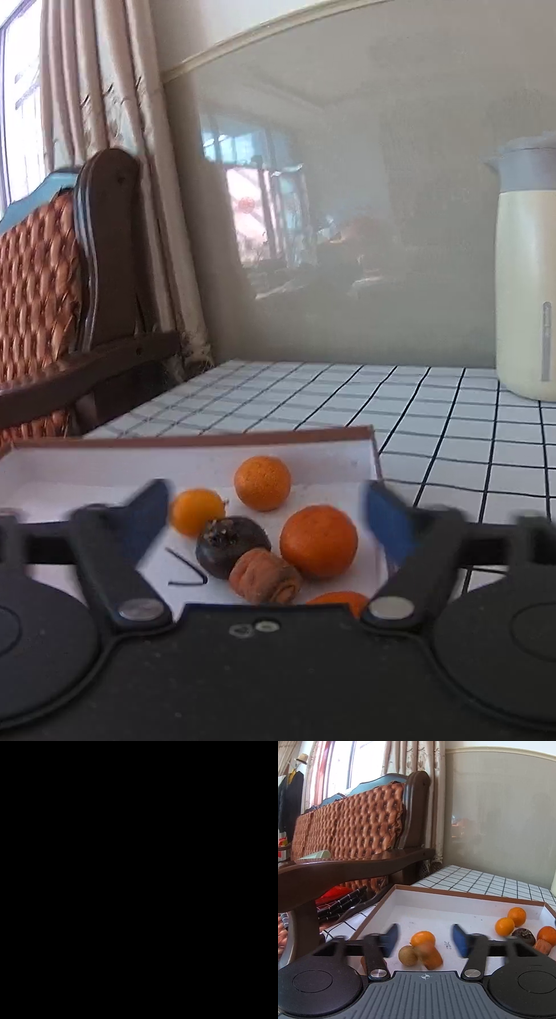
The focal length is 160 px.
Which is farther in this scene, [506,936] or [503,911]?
[503,911]

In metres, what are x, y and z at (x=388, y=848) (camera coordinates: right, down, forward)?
(-0.105, -0.116, 0.573)

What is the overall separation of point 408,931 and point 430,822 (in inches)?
20.51

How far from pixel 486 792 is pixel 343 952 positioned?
68.6 centimetres

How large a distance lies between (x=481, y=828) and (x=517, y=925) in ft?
1.506

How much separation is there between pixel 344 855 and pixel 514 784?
2.684 feet

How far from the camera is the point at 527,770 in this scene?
0.402m

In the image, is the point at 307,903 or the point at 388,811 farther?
the point at 388,811

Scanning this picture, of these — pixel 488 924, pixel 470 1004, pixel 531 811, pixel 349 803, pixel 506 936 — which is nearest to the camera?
pixel 470 1004

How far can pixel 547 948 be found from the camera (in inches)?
6.39

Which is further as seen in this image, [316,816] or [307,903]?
[316,816]

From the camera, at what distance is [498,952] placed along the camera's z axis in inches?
3.16

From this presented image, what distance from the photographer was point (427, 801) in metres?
0.621

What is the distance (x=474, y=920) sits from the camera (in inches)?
11.07

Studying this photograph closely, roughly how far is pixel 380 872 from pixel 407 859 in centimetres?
11.7

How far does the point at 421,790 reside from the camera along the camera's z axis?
22.50 inches

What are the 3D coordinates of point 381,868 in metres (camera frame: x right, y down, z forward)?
(-0.093, -0.030, 0.412)

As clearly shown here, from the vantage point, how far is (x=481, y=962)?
6.5cm

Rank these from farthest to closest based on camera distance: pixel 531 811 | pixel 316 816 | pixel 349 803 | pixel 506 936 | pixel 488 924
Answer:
pixel 316 816 > pixel 349 803 > pixel 531 811 > pixel 488 924 > pixel 506 936

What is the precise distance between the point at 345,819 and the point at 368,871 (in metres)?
0.543

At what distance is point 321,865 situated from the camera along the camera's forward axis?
26.4cm

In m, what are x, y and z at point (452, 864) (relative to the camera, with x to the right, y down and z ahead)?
(0.159, -0.072, 0.705)

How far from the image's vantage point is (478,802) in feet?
1.860
